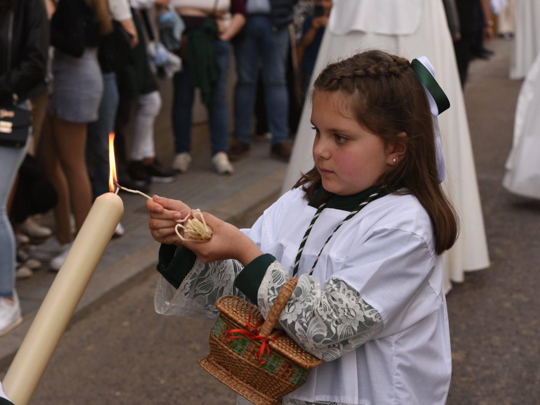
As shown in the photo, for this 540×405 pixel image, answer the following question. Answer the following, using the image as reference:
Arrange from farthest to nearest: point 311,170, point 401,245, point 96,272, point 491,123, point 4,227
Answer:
point 491,123
point 96,272
point 4,227
point 311,170
point 401,245

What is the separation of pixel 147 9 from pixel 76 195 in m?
2.23

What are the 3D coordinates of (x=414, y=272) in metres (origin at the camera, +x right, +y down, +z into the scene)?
(0.32, 0.15, 1.64)

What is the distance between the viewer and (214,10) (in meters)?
6.60

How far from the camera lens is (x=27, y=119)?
384cm

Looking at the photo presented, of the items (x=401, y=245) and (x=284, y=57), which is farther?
(x=284, y=57)

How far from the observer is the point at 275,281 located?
1565 millimetres

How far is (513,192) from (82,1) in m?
3.73

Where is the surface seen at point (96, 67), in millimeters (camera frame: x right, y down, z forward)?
(-1082, -842, 4577)

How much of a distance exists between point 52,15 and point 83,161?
93 cm

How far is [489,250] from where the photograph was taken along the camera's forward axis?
5185 millimetres

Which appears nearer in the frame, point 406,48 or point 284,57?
point 406,48

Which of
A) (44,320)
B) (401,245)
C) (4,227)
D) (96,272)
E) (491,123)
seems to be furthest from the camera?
(491,123)

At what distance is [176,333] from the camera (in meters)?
4.09

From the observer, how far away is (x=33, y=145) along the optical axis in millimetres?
5104

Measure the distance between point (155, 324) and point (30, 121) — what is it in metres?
1.32

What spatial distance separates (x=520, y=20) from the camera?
12215mm

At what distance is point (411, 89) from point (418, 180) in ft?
0.71

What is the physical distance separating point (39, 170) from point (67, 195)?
46 centimetres

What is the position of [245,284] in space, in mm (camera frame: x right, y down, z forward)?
(-54, 177, 1583)

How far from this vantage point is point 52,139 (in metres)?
4.92

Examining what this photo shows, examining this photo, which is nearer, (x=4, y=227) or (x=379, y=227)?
(x=379, y=227)

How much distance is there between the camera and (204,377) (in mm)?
3587
